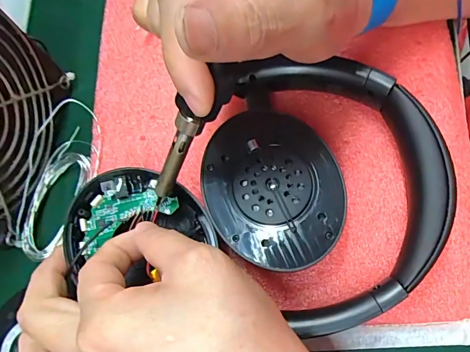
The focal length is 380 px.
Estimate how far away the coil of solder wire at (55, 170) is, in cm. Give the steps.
Edge pixels: (78, 100), (38, 262)
Physical size ~ 10.1 cm
Size in the image = sqrt((78 - 38)**2 + (262 - 100)**2) = 167 px
Distance = focal length * physical size / size in the image = 380 * 10.1 / 167 = 23.0 cm
